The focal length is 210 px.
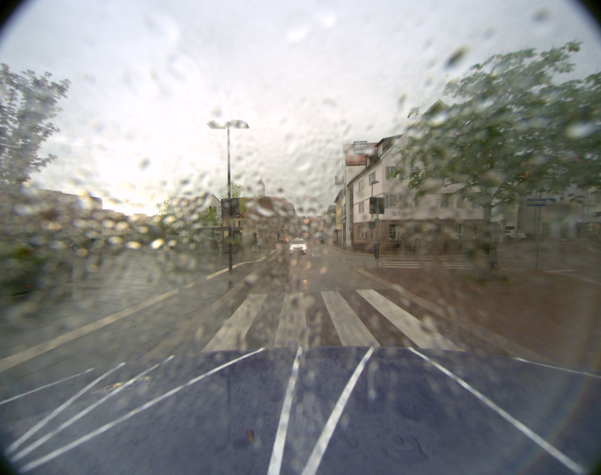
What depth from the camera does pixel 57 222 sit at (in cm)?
3878

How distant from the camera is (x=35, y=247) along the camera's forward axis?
3507 centimetres

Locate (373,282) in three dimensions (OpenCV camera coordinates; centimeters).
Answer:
(270, 164, 788)

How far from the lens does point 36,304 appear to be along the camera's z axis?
5.30m

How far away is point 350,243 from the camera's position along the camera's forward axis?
3142cm

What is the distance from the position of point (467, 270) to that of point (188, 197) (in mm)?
86319

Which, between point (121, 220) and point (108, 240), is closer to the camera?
point (108, 240)

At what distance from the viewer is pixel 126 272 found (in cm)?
1055

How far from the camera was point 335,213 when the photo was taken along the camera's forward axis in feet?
202

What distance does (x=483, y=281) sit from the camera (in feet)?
21.0

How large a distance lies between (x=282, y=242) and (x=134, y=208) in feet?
109

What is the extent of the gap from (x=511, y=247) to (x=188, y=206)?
82.4m

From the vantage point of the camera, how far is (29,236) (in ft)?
131

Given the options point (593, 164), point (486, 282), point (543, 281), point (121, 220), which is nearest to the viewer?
point (593, 164)

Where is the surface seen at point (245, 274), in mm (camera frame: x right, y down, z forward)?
(-2590, 1714, 10021)

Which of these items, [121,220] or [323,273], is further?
[121,220]

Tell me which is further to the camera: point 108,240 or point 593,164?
point 108,240

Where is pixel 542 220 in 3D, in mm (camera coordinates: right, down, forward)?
(38491, -2616, 33815)

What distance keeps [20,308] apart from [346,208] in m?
30.2

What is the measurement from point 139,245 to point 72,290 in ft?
139

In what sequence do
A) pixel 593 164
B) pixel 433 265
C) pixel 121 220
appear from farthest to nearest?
pixel 121 220 > pixel 433 265 > pixel 593 164

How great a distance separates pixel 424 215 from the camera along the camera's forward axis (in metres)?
19.6

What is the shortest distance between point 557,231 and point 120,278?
54.8 metres
